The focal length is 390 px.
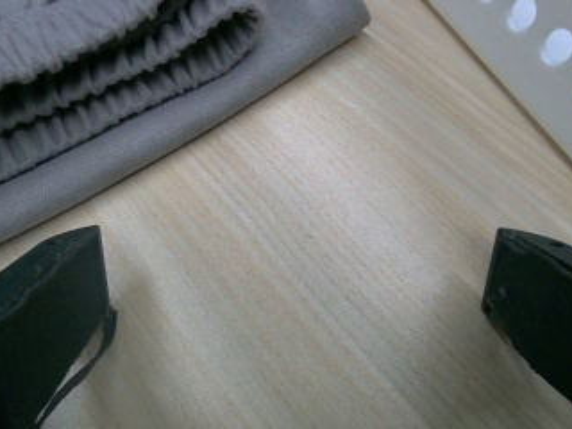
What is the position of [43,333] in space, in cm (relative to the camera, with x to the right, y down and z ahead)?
(-3.8, 1.9, 5.9)

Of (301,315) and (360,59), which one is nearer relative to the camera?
(301,315)

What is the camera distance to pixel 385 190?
11.3 centimetres

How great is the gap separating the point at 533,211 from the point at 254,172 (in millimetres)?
79

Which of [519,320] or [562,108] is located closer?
[519,320]

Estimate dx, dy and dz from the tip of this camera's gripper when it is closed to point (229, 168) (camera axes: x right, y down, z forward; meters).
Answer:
(-0.017, -0.020, 0.001)

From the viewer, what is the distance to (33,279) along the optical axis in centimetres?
5.7

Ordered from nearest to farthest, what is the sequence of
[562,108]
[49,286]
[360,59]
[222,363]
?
[49,286], [222,363], [562,108], [360,59]

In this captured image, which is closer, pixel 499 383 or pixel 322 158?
pixel 499 383

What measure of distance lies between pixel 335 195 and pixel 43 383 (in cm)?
8.1

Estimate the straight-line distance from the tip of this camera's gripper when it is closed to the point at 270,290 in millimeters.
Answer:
20

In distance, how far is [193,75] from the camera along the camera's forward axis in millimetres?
115

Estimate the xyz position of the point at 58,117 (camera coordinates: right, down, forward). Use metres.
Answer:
(-0.064, -0.027, 0.103)

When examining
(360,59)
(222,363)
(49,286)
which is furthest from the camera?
(360,59)

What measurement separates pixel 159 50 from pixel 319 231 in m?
0.067

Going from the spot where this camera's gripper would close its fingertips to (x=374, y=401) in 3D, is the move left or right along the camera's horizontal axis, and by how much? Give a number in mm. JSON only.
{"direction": "right", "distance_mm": 19}

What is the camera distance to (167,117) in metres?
0.112

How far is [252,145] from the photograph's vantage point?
0.118m

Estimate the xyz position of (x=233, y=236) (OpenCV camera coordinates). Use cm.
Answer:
(-1.4, 0.6, 10.4)

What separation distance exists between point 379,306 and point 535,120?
82 millimetres

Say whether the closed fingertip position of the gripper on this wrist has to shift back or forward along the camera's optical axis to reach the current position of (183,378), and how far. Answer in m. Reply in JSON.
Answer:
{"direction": "back", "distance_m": 0.025}

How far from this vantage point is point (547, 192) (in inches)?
4.57

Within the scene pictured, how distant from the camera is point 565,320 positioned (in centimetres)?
6.9

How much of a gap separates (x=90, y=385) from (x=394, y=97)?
4.71 inches

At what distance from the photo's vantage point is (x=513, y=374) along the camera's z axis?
93 mm

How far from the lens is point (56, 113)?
4.07 inches

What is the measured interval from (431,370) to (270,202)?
58 mm
